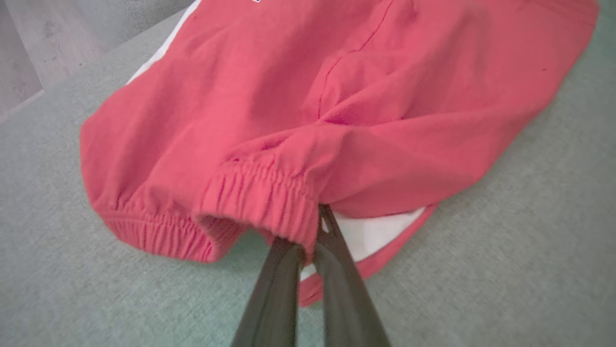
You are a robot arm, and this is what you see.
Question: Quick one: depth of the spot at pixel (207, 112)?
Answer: Approximately 11.9cm.

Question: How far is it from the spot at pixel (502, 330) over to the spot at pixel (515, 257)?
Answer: Roughly 3.7cm in a straight line.

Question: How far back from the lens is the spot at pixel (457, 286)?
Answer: Its depth is about 11.5cm.

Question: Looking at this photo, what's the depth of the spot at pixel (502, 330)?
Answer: The depth is 10.8cm.

